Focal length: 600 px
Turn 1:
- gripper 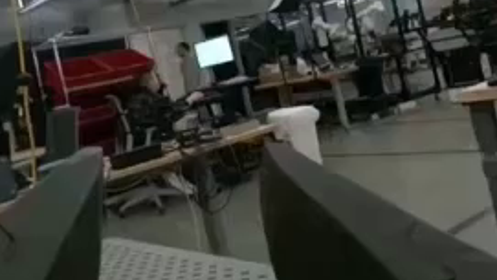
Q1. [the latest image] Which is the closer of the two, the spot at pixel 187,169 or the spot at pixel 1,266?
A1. the spot at pixel 1,266

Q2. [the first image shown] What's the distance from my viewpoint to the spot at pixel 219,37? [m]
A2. about 5.57m

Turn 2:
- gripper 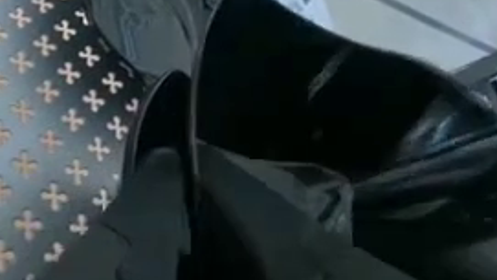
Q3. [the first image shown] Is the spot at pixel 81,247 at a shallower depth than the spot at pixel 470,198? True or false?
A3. true

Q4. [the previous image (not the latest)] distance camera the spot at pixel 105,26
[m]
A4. about 5.17m

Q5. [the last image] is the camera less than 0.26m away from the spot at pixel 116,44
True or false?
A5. true

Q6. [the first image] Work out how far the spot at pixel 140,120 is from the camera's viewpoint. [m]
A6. about 3.35m

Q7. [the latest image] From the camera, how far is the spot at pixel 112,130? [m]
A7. about 0.18m

